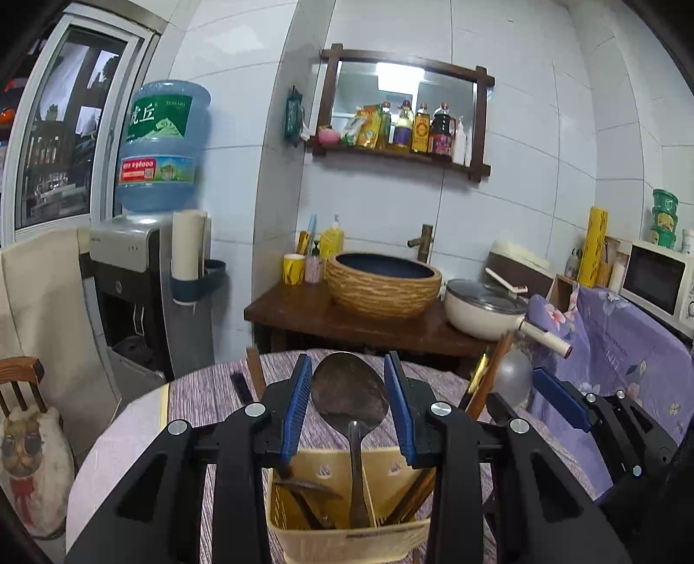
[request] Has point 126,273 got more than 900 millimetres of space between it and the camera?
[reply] No
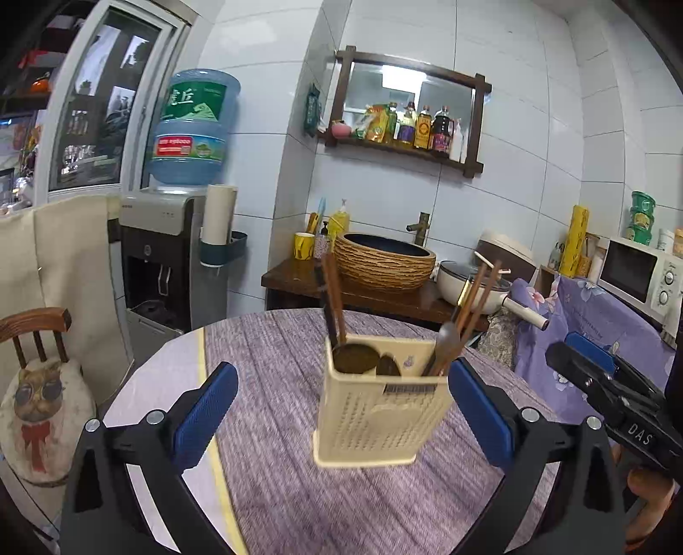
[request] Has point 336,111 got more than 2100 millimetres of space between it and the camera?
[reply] No
